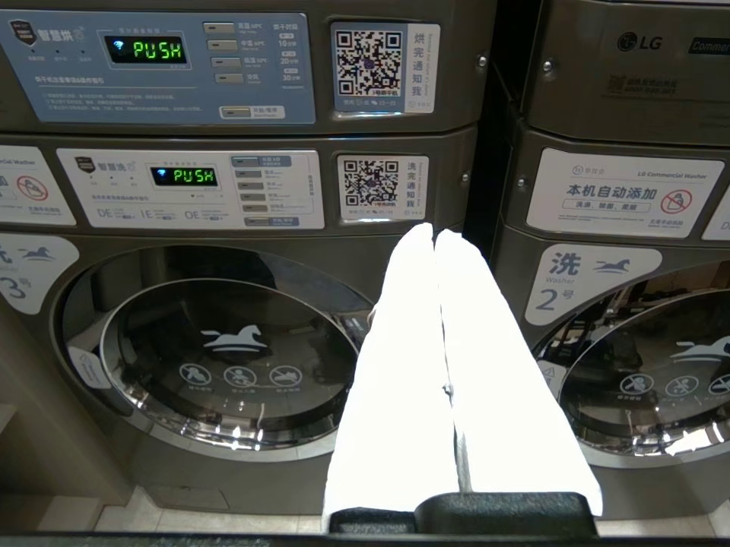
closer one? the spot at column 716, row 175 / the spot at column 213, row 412 spot at column 716, row 175
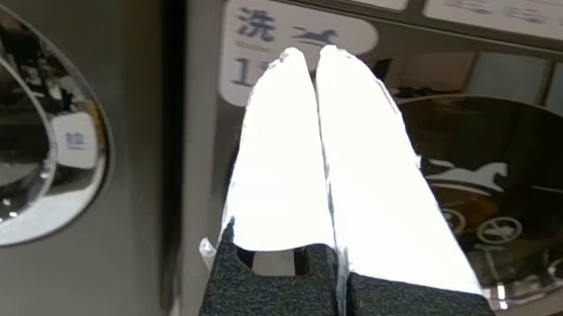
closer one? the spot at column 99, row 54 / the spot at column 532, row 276 spot at column 99, row 54
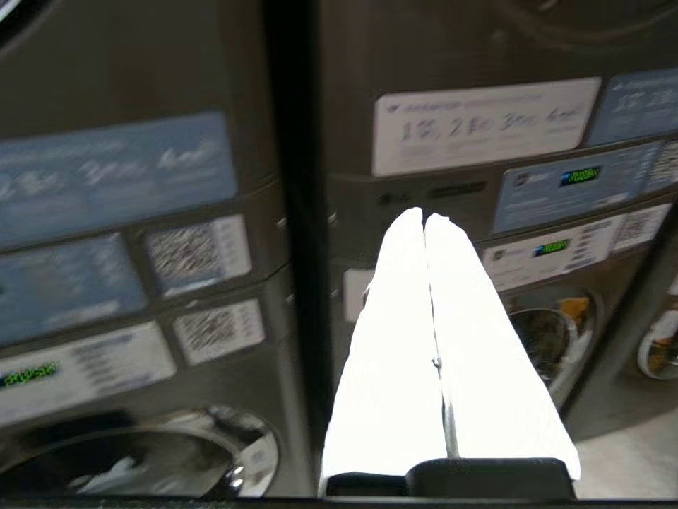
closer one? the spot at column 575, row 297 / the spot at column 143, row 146 spot at column 143, row 146
